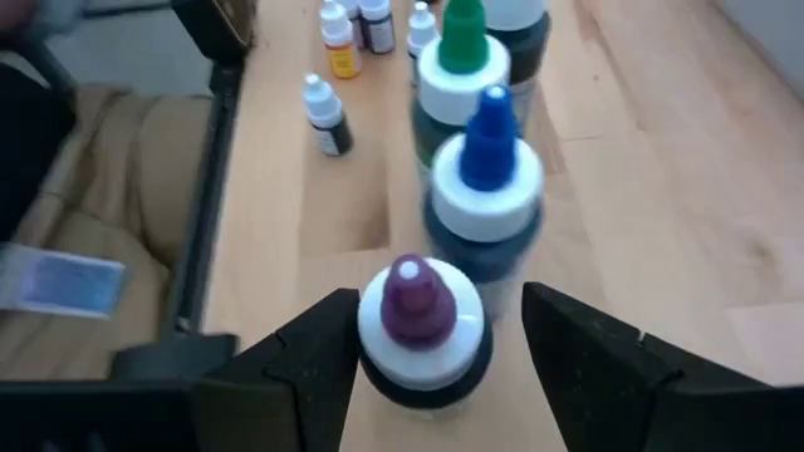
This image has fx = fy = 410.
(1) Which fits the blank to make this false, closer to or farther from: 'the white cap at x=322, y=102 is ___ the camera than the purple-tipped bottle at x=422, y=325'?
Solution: Closer to
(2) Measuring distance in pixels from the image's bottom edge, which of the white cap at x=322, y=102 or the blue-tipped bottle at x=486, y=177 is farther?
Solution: The white cap
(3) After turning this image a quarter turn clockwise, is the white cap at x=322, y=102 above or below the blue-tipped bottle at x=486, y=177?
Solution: Above
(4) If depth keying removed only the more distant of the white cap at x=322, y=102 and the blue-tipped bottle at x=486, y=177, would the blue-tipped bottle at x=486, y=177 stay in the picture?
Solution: Yes
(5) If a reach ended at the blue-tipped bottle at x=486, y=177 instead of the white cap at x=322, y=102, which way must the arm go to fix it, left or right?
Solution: Left
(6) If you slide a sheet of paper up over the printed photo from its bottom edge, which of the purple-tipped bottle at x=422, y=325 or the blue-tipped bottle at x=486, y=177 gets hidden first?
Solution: The purple-tipped bottle
